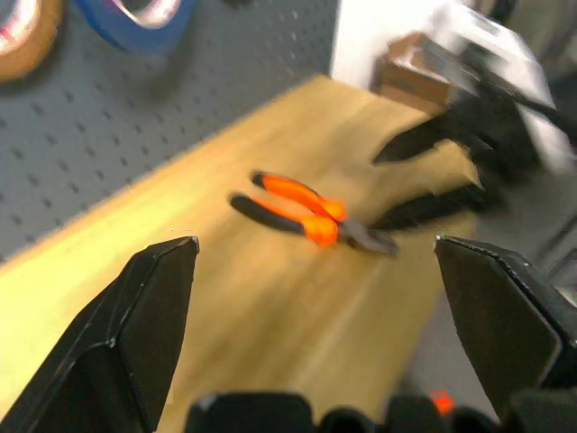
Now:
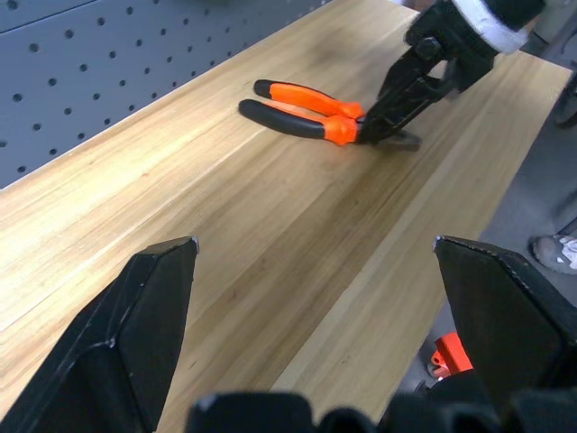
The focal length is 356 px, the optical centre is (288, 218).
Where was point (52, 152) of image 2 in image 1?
[58, 222]
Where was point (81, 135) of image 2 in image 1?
[83, 206]
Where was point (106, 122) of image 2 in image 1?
[106, 193]
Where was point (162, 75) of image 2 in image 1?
[158, 153]
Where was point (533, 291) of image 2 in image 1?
on the gripper
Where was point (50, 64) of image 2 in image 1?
[61, 152]
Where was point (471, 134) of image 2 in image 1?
hidden
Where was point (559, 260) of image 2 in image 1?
hidden
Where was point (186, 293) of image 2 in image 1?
on the gripper
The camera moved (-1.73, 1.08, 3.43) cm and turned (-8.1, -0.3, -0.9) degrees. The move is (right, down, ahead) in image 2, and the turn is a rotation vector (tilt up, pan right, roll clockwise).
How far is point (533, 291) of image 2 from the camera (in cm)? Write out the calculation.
Same point in image 1: it moves with the camera, so can't triangulate
Depth ≈ 6.7 cm
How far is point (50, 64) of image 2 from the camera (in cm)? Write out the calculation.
Same point in image 1: (61, 152)
Lens distortion: too large to triangulate
Depth ≈ 24.2 cm
